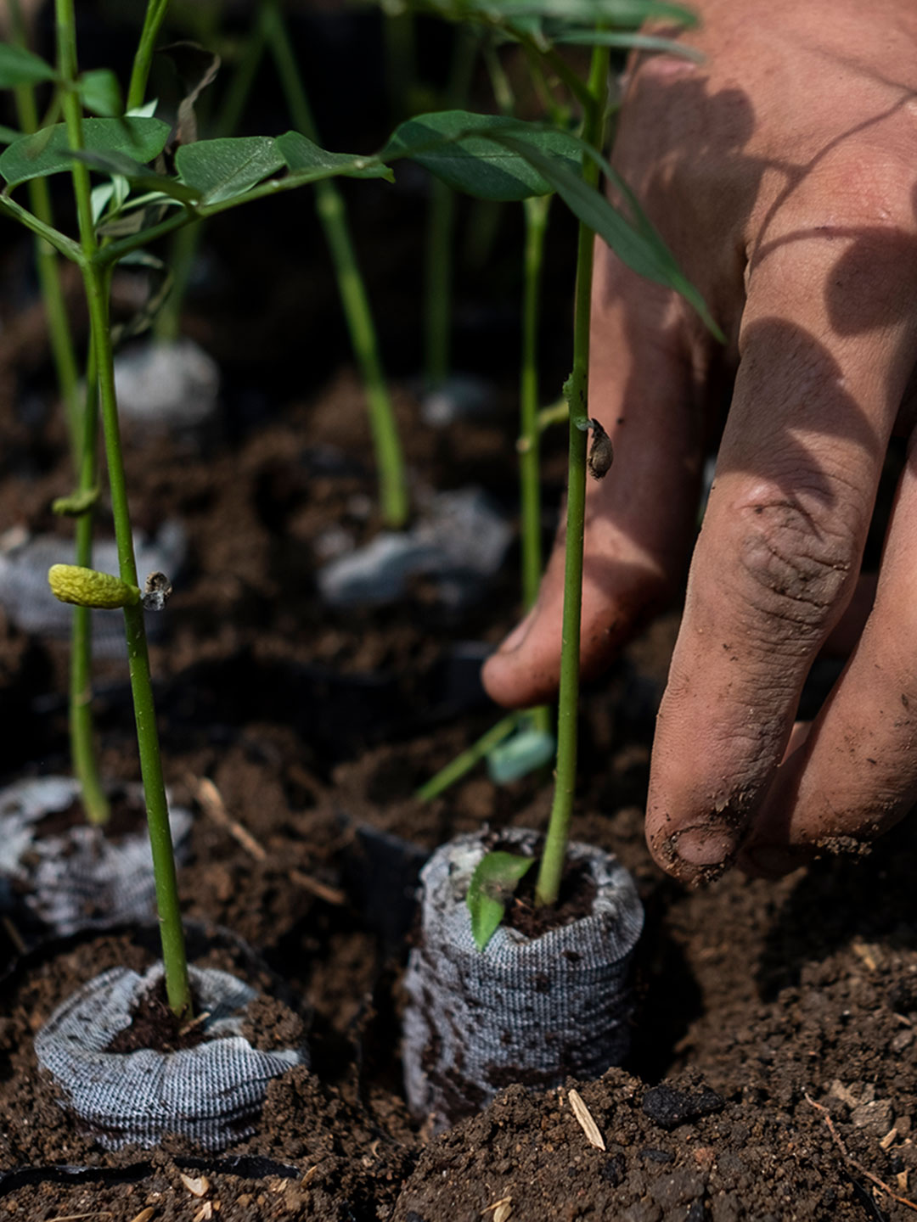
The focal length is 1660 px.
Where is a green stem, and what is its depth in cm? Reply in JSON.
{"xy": [572, 524], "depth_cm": 26.5}
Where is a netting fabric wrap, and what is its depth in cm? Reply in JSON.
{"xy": [514, 989], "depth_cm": 28.4}
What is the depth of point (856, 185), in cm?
26.9
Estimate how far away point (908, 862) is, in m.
0.325
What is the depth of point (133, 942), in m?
0.320
